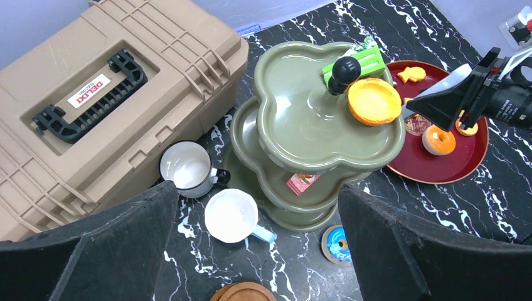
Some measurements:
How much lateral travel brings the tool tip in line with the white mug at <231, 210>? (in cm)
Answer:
From here, 4.3 centimeters to the left.
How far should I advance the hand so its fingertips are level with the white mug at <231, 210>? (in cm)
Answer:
12.1 centimeters.
